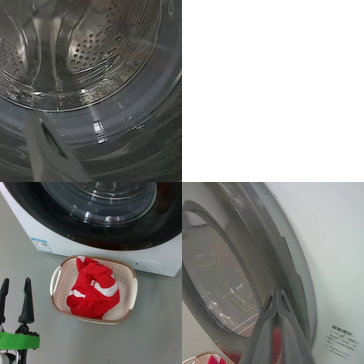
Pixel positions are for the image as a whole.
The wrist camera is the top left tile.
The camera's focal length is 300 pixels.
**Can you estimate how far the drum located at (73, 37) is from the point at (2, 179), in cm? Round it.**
Around 21 centimeters.

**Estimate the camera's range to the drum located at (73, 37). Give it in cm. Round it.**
Close to 38 centimeters.

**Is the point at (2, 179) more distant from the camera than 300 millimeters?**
yes

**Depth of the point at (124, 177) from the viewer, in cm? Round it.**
Around 41 centimeters.

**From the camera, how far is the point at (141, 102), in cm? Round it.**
About 43 centimeters.

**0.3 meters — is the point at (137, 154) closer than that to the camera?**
no

